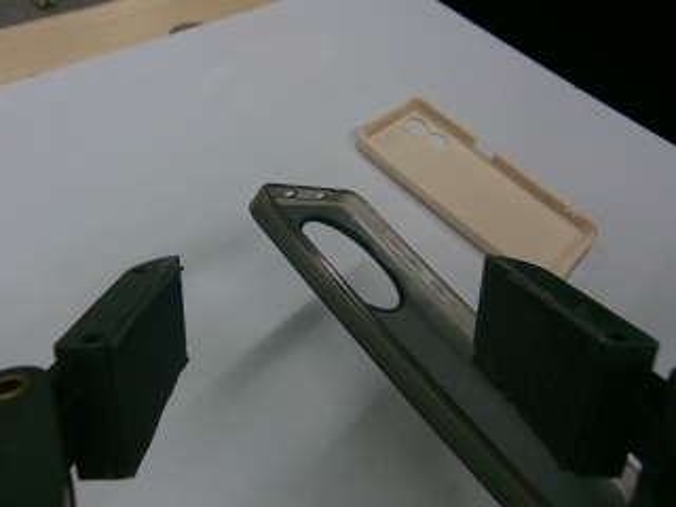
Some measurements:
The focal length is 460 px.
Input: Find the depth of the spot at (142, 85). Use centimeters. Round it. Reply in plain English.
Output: Along the camera's viewing axis, the spot at (142, 85) is 32 centimeters out.
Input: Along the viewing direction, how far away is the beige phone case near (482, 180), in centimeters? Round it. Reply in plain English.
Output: Measured from the camera, the beige phone case near (482, 180) is 34 centimeters away.
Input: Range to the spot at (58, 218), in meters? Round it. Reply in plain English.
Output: The estimated depth of the spot at (58, 218) from the camera is 0.25 meters.
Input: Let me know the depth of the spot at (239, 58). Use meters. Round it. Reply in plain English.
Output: The spot at (239, 58) appears at a camera distance of 0.37 meters.
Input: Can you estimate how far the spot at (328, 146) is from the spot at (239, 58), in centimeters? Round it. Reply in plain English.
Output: The direct distance between the spot at (239, 58) and the spot at (328, 146) works out to 12 centimeters.
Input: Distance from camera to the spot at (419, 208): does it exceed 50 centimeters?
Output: Nope
